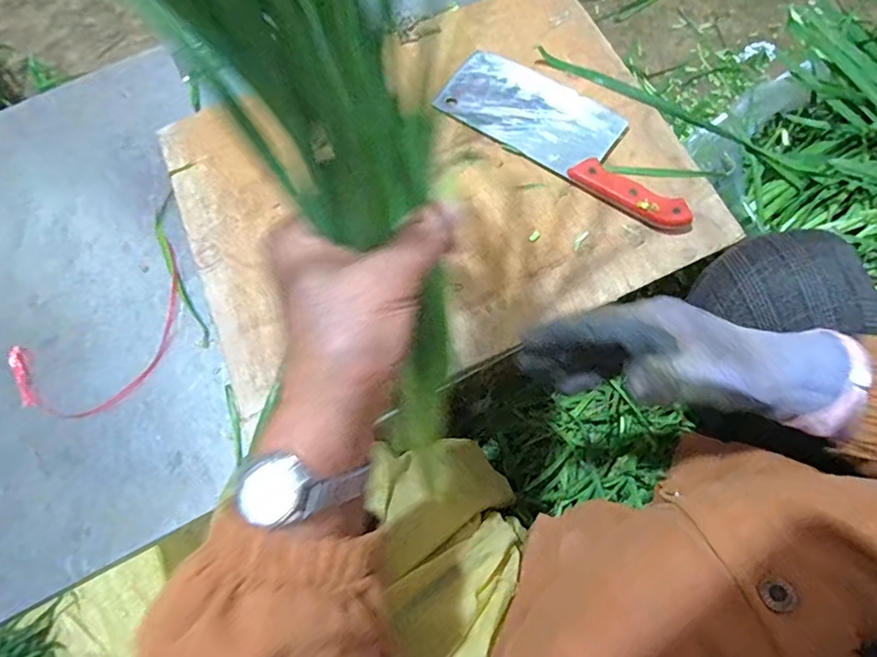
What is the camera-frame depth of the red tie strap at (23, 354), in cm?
52.1
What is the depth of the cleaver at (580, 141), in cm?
55.1
